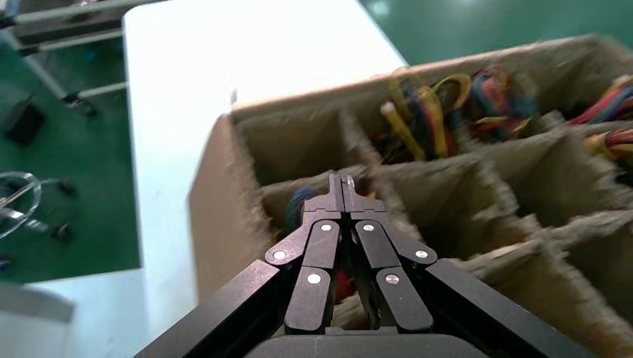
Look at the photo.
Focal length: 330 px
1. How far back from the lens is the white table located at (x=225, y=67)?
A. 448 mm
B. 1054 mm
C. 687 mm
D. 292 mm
C
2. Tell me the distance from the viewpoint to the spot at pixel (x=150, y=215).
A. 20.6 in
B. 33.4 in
A
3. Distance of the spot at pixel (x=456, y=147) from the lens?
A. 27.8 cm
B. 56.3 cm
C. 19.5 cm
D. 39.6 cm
A
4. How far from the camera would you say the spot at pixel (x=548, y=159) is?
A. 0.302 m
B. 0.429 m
A
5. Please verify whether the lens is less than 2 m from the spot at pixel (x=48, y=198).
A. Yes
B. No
A
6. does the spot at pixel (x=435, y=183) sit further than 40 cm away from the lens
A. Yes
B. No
B
